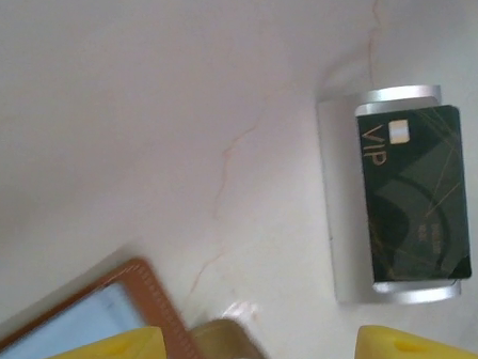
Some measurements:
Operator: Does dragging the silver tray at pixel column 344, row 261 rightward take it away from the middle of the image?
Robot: yes
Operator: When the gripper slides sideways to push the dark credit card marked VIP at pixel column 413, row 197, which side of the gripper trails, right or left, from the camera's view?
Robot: left
